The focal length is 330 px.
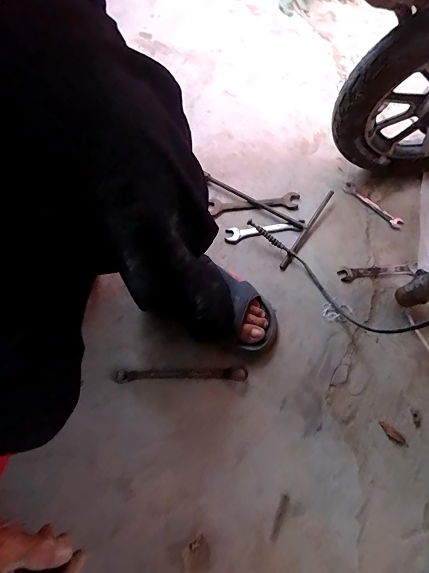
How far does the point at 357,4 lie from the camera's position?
94.7 centimetres

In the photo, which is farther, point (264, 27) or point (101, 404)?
point (264, 27)

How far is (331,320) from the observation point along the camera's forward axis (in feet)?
1.927

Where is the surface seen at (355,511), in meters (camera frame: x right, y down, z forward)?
(0.203, 0.324, 0.482)

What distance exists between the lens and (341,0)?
3.148 feet

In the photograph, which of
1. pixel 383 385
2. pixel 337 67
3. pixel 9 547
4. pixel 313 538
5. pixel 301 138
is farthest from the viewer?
pixel 337 67

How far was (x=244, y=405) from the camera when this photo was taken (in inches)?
21.69

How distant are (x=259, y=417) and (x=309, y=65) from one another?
0.863 m

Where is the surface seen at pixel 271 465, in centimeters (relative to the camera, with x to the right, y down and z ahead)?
(8.8, 27.5, 51.5)

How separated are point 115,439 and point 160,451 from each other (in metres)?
0.078

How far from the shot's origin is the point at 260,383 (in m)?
0.561

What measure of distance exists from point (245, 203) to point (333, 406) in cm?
41.6

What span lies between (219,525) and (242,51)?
1.071 meters

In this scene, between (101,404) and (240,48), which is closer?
(101,404)

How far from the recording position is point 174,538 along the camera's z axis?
48.3 centimetres

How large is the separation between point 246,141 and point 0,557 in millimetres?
794

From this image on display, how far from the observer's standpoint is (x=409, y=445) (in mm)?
511

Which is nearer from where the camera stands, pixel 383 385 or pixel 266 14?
pixel 383 385

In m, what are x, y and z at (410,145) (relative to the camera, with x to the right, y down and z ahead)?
(0.383, -0.276, 0.653)

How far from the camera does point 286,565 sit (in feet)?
1.496

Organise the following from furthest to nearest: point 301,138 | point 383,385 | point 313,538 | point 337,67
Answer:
1. point 337,67
2. point 301,138
3. point 383,385
4. point 313,538

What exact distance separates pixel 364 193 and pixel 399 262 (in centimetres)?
17.0

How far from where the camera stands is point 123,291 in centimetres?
60.8
